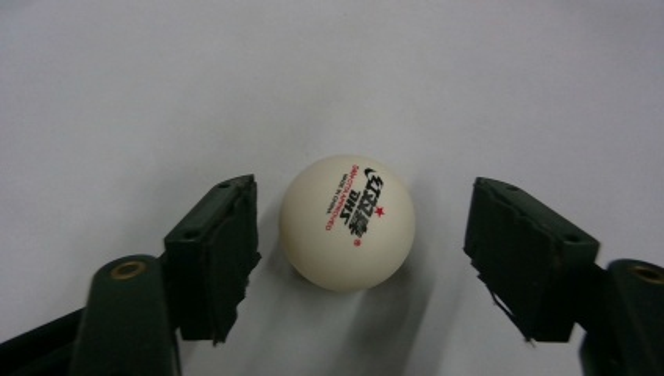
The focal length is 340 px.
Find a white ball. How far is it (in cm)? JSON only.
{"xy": [346, 216], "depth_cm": 8.2}
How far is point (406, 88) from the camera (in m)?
0.144
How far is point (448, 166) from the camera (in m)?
0.133
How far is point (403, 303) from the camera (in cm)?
11.3
